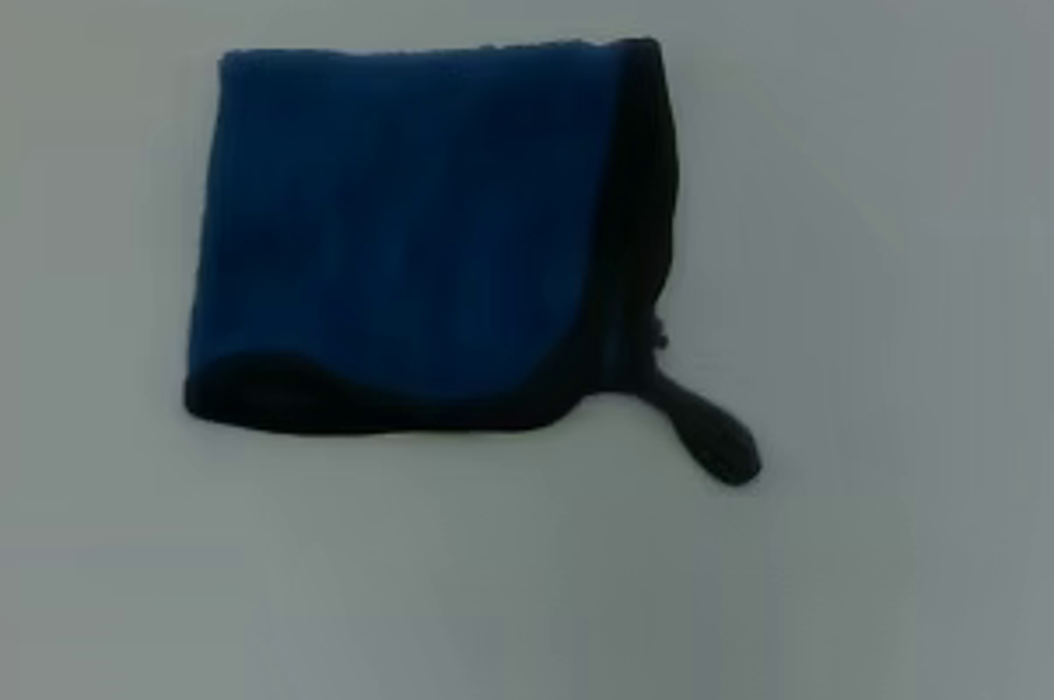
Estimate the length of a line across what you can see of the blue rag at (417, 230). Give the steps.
Physical span ~ 12.4 cm
Opposite edges: (208, 206), (671, 259)
Span in the image = sqrt((671 - 208)**2 + (259 - 206)**2) = 466 px
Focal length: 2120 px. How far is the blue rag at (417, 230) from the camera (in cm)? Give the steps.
Depth = focal length * physical span / span in the image = 2120 * 12.4 / 466 = 56.4 cm
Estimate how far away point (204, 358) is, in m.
0.550
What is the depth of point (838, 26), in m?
0.601
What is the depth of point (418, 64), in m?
0.586
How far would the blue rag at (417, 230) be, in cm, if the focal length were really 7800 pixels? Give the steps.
Depth = focal length * physical span / span in the image = 7800 * 12.4 / 466 = 207.6 cm
